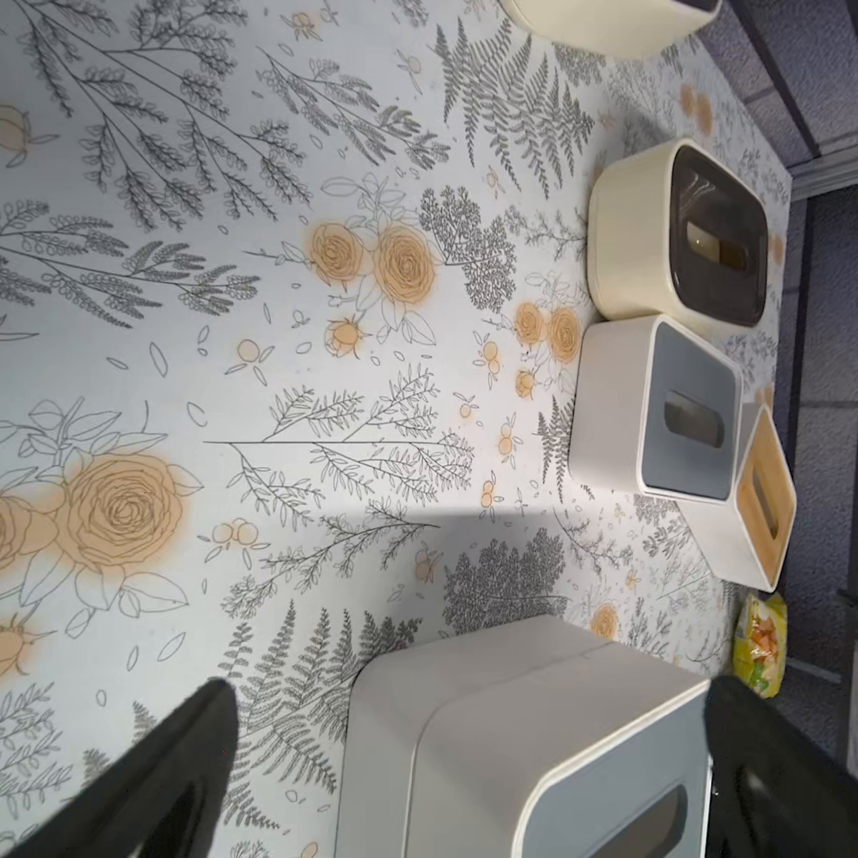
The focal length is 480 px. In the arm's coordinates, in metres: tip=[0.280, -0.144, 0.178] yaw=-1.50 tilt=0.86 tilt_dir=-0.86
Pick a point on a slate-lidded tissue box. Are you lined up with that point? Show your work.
Slate-lidded tissue box: at (526, 737)
Spot straight below the gripper: (217, 551)
Gap right in the image ≈ 0.091 m
Gap up in the image ≈ -0.071 m
Image right, in the arm's axes = (cos(yaw), sin(yaw)) = (cos(-1.50), sin(-1.50)) = (0.071, -0.997)
Image up, in the arm's axes = (-sin(yaw), cos(yaw)) = (0.997, 0.071)
Move = gap right · image right + gap up · image up = 0.091 · (0.071, -0.997) + (-0.071) · (0.997, 0.071) = (-0.064, -0.096) m
New position = tip + move = (0.280, -0.144) + (-0.064, -0.096) = (0.216, -0.240) m
Distance to move = √((-0.064)² + (-0.096)²) = 0.115 m
Lined up (within 0.02 m)? 0.115 ≥ 0.02, so no
